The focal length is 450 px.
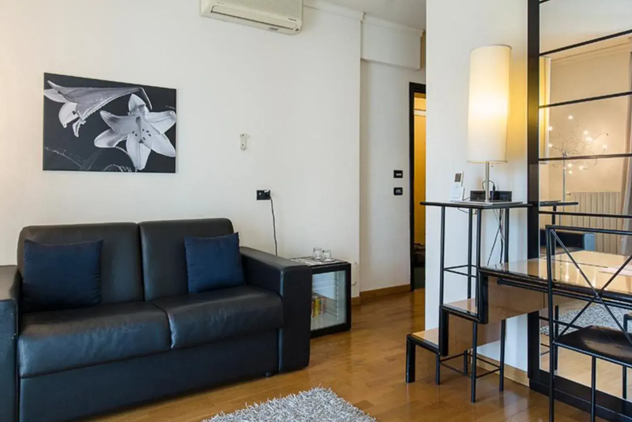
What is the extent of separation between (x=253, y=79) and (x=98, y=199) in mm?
1607

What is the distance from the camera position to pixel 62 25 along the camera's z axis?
9.85 ft

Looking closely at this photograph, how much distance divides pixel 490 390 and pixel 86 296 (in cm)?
246

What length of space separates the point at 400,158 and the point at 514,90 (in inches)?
86.2

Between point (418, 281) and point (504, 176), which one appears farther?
point (418, 281)

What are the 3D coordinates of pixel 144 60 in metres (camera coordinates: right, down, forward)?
(-1.30, -1.14, 3.32)

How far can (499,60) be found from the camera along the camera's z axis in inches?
103

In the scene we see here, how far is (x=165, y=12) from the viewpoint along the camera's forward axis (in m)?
3.39

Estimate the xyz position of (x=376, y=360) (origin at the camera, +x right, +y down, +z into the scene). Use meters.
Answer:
(0.42, 1.04, 3.16)

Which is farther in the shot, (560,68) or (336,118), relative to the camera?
(336,118)

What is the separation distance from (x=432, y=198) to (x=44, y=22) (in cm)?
299

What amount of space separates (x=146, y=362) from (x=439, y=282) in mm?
2065

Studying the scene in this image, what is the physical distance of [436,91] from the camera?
332 centimetres

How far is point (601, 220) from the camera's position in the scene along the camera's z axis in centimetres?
243

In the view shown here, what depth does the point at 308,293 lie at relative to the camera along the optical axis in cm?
299

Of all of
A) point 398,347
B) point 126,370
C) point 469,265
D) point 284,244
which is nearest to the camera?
point 126,370

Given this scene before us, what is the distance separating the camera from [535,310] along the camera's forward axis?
2.55 m

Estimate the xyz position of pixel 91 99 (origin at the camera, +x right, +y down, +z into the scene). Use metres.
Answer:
(-1.59, -0.79, 3.10)

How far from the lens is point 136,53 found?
3284 millimetres

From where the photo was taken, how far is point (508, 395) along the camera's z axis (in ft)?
8.76

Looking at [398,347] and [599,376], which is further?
[398,347]

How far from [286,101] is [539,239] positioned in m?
2.38

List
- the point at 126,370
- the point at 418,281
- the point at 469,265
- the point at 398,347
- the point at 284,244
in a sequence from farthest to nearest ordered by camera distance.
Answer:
the point at 418,281, the point at 284,244, the point at 398,347, the point at 469,265, the point at 126,370
